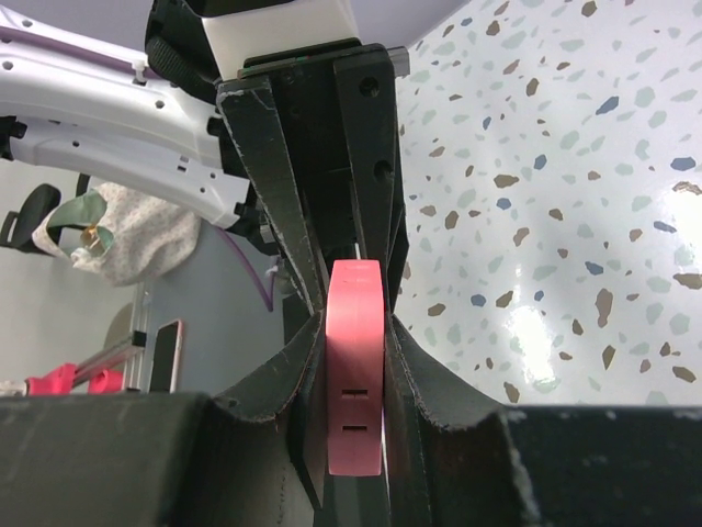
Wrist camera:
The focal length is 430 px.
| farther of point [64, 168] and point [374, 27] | point [374, 27] |
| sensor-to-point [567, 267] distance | 370 millimeters |
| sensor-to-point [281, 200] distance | 175 millimeters |
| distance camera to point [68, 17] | 521 millimeters |
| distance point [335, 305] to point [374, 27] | 608 millimeters |
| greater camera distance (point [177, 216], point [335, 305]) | point [177, 216] |
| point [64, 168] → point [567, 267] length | 445 millimeters |
